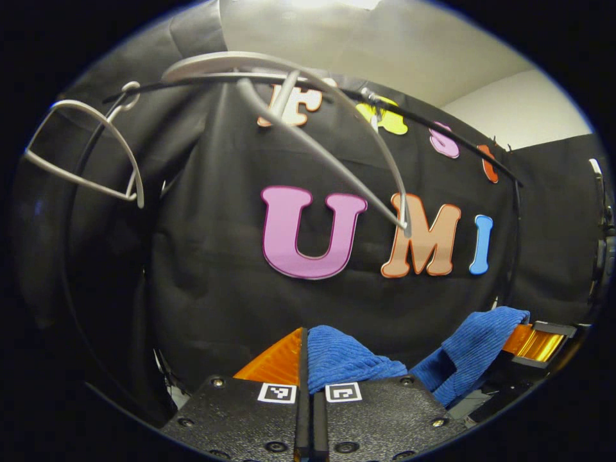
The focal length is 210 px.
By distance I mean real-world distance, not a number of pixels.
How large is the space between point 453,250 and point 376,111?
0.651 meters

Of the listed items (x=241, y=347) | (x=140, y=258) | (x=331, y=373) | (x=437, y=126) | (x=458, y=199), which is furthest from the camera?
(x=458, y=199)

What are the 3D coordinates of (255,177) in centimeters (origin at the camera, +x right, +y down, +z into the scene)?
(-16.1, -18.5, 59.0)

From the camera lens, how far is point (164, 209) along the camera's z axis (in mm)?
504

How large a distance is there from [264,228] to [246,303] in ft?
0.864

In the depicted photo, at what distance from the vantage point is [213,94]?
22.30 inches

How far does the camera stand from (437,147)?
66.0 cm

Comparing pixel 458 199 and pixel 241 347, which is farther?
pixel 458 199

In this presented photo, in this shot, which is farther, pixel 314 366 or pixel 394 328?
pixel 394 328

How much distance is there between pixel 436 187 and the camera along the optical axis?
0.632 m

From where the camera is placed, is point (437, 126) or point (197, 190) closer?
point (437, 126)

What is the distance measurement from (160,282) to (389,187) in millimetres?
791

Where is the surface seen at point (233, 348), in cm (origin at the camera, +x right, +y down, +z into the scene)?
(-24.0, 42.1, 52.2)

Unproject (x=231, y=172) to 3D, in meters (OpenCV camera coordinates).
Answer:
(-0.237, -0.206, 0.585)

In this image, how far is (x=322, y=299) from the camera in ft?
1.899

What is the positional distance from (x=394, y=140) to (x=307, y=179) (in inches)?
14.86

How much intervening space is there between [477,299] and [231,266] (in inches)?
38.80

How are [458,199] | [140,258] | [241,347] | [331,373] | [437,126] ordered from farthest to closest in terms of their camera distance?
[458,199] > [241,347] > [140,258] > [437,126] > [331,373]

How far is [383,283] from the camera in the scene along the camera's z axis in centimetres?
59.4

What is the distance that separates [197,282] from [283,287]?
259 millimetres

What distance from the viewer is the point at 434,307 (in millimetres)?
600

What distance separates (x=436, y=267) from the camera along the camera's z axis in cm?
60.5

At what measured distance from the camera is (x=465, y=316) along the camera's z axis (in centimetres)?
60.7
